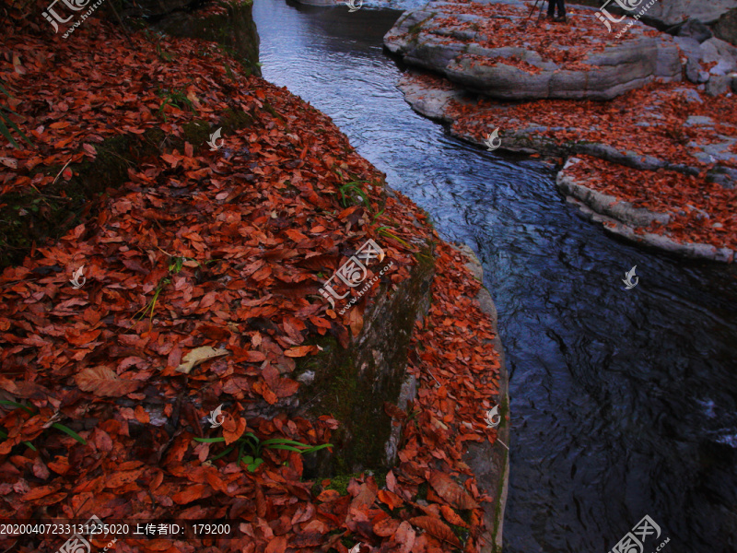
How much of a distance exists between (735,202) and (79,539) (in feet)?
35.9

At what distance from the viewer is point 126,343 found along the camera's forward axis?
2240 mm

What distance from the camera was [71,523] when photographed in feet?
5.50

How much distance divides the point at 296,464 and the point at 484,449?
230 centimetres

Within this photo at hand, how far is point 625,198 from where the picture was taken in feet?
27.7

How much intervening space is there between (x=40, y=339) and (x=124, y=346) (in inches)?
16.9

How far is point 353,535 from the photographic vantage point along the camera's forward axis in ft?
6.90

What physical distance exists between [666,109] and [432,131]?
6.48m

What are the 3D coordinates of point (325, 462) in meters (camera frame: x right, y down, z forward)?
(-0.27, 1.15, 2.50)

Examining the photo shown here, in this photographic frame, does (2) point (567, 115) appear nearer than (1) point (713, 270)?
No

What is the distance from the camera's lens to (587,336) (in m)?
5.83

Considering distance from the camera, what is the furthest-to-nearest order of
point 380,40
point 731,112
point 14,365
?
point 380,40
point 731,112
point 14,365

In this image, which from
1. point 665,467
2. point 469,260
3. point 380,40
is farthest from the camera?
point 380,40

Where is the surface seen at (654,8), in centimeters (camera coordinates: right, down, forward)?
(1116, -1046, 1621)

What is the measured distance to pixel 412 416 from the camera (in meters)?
3.34

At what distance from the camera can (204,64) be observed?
5183 millimetres

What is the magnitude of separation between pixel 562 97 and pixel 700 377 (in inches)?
374

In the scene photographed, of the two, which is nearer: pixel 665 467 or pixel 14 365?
pixel 14 365

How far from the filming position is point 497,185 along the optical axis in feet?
31.0

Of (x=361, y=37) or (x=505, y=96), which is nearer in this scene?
(x=505, y=96)

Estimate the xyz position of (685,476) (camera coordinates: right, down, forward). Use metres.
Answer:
(3.31, 2.08, 4.34)

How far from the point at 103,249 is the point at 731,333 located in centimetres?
787

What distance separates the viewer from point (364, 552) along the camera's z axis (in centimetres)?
202
